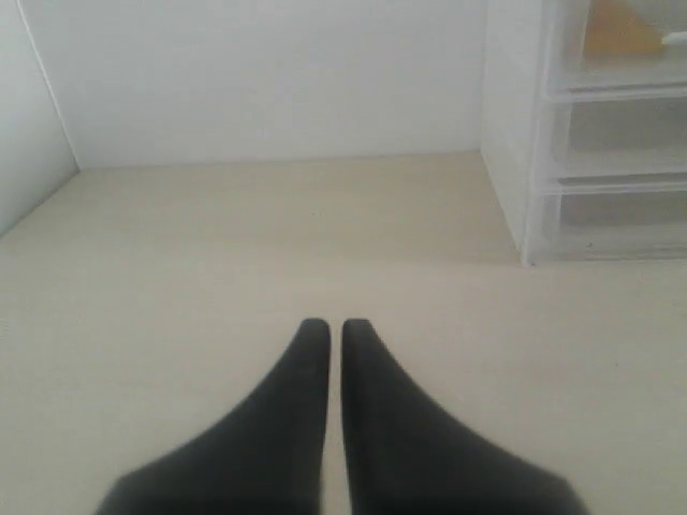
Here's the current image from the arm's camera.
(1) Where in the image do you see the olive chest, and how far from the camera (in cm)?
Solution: not in frame
(2) Can you see the side wall?
Solution: yes
